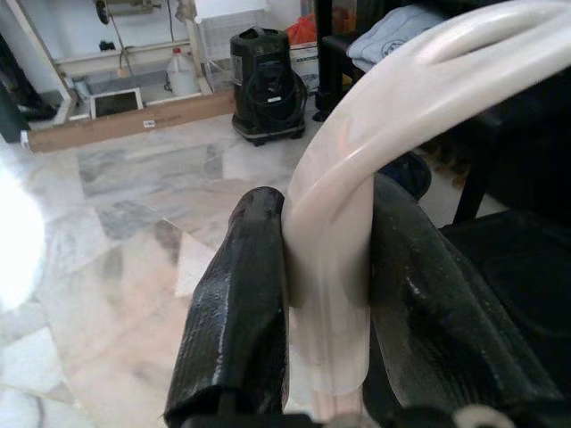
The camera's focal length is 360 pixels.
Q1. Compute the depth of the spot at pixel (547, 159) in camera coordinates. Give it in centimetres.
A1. About 90.2cm.

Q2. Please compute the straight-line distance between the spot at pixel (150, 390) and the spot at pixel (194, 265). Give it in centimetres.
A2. Estimated: 34.3cm.

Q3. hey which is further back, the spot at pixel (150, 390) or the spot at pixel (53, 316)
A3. It would be the spot at pixel (53, 316).

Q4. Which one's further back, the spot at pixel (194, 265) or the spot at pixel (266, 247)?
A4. That's the spot at pixel (194, 265).

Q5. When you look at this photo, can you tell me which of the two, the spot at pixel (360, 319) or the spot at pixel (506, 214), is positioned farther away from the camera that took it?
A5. The spot at pixel (506, 214).

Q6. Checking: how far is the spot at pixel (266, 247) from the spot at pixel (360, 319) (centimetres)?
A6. approx 3.7cm

